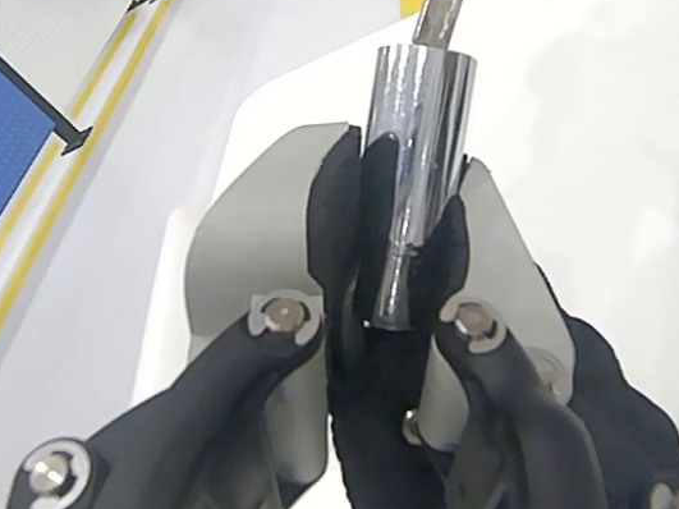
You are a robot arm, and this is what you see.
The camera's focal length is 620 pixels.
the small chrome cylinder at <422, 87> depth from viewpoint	4.3 inches
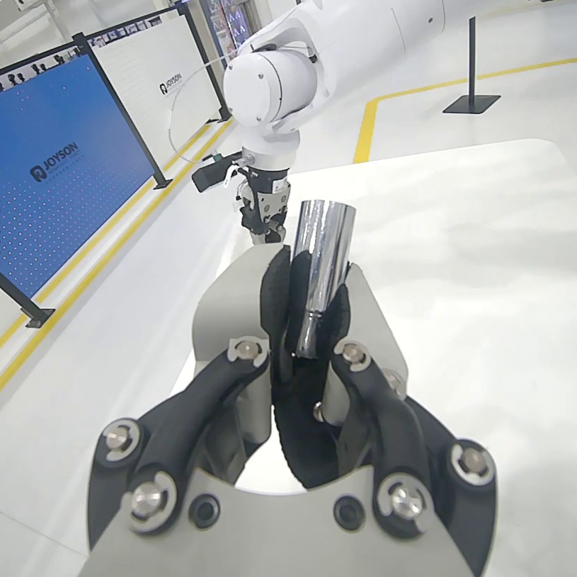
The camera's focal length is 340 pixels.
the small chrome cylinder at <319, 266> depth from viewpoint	4.2 inches
